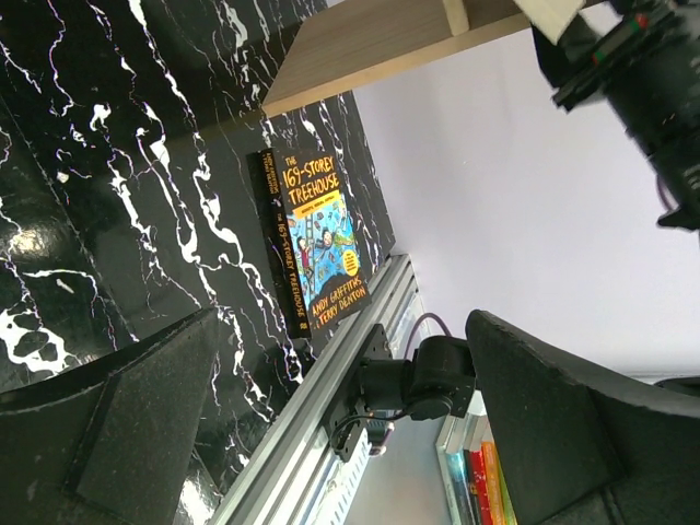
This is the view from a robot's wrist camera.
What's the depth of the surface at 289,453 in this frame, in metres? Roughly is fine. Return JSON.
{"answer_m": 0.41}
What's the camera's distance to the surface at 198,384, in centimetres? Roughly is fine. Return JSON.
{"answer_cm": 13}
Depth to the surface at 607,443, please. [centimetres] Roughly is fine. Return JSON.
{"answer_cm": 7}
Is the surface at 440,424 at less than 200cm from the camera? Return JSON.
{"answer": true}
